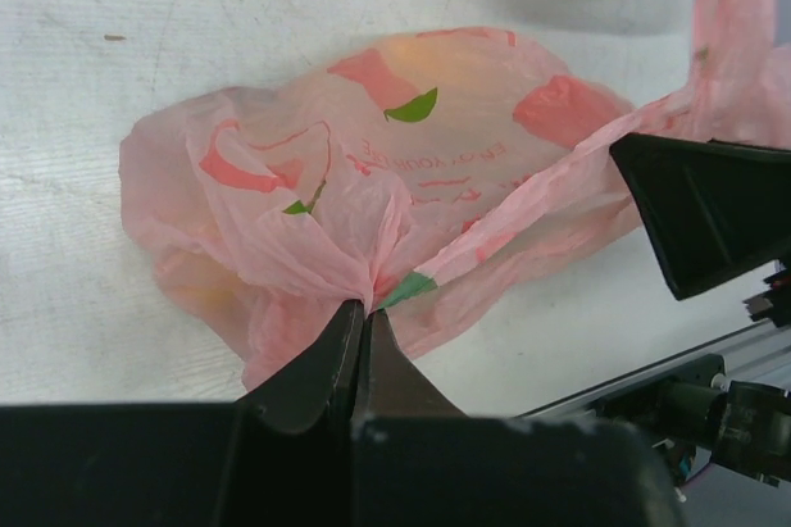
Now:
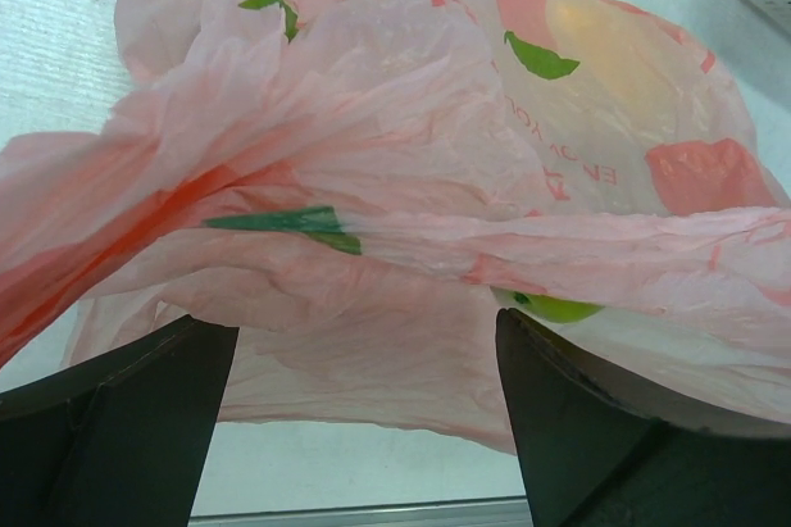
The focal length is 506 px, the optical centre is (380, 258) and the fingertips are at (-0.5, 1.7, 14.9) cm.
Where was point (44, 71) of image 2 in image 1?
[41, 251]
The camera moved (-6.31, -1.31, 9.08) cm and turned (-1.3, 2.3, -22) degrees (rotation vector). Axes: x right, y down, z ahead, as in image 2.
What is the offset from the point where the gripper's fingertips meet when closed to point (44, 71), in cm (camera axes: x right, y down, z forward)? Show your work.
In image 1: (41, 251)
Lens distortion: small
With the camera's turn undone = (41, 251) rotated by (1.3, -2.3, 22) degrees = (41, 105)
Parallax in y = 105 - 71 = 34 px
Pixels from centre = 105 - 258 = -153 px
Depth = (focal length * move down - pixels from centre * move ahead) / parallax = (506 * (-1.31) - (-153) * 9.08) / 34 = (-662.86 - (-1389.24)) / 34 = 726.38 / 34 = 21.4 cm
Right of the camera ≈ -14.5 cm
Down from the camera ≈ -8.0 cm
From the fingertips = (right, down, depth) - fingertips = (-14.5, -8.0, 21.4) - (-0.5, 1.7, 14.9) = (-14.0, -9.7, 6.5) cm
Between the fingers? no
